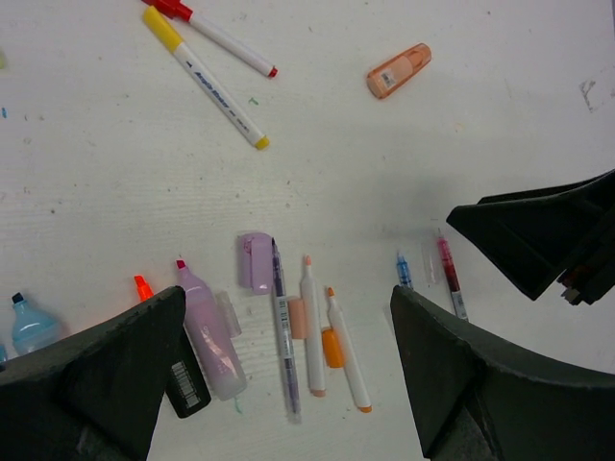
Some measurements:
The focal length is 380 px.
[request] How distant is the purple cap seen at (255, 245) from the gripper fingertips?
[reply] 12.9 cm
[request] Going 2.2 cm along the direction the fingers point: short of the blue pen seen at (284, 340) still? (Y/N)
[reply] Y
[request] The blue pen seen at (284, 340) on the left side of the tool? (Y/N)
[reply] Y
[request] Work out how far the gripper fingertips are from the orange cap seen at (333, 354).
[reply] 17.6 cm
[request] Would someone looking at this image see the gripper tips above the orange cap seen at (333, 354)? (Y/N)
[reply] Y
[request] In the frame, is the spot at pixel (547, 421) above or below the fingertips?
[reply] below
